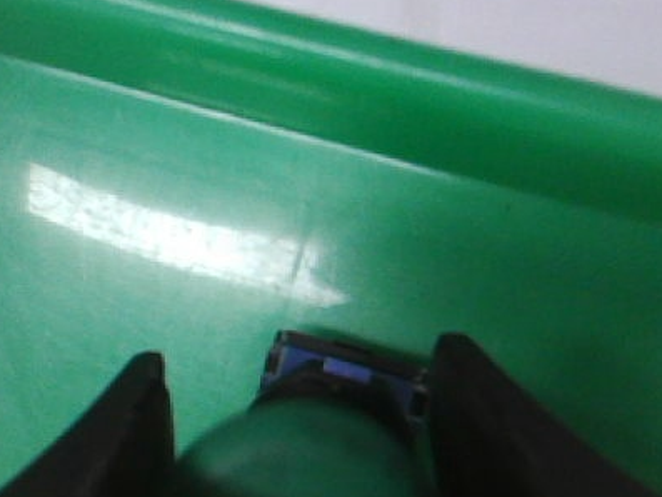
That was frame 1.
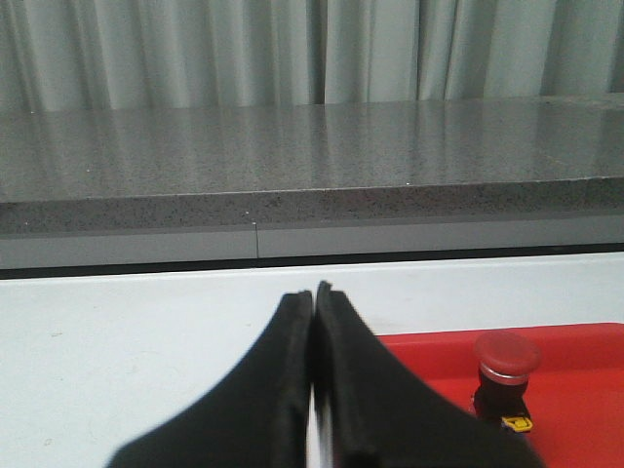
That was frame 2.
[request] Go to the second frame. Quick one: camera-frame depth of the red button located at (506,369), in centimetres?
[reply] 28.2 centimetres
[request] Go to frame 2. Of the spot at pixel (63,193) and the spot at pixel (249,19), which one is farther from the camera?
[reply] the spot at pixel (249,19)
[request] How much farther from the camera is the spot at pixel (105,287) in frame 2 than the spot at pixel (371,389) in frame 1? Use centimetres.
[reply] 39.1 centimetres
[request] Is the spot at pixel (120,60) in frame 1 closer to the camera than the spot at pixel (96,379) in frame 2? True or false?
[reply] true
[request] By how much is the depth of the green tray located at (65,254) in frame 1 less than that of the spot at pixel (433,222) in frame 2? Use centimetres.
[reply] 38.3 centimetres
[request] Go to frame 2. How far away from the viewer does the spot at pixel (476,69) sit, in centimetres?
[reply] 103.5 centimetres
